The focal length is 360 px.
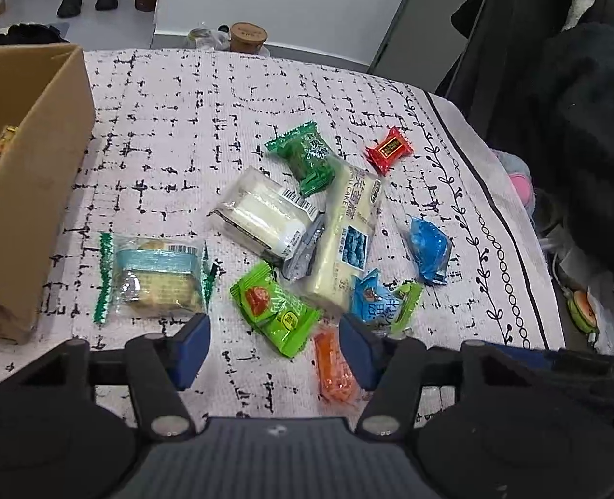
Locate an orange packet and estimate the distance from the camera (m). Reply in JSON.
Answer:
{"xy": [332, 371], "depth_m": 0.219}

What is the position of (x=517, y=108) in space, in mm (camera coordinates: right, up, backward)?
(265, 169, -367)

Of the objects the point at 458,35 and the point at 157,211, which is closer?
the point at 157,211

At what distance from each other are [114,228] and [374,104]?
32.8 cm

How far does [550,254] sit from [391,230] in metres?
0.287

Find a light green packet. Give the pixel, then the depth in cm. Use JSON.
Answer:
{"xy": [276, 306], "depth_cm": 22.3}

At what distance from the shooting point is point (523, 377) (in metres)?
0.075

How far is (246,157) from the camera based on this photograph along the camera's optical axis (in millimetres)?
305

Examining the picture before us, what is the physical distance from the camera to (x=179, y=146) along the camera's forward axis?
0.295 meters

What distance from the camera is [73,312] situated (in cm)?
19.4

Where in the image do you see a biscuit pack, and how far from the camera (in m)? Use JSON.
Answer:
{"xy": [155, 280], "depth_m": 0.208}

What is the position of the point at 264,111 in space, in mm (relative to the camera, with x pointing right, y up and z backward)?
(-43, 145, -356)

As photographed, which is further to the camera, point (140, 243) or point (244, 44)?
point (244, 44)

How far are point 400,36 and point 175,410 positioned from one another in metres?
1.498

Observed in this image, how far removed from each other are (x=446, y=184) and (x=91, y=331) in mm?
355

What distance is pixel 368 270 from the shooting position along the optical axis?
0.934 ft

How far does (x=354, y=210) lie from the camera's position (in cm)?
27.2

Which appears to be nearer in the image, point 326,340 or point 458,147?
point 326,340

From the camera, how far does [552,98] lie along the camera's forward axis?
323mm

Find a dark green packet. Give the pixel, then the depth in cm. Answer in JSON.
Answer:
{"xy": [310, 154], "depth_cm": 29.6}

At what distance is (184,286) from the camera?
0.216 m
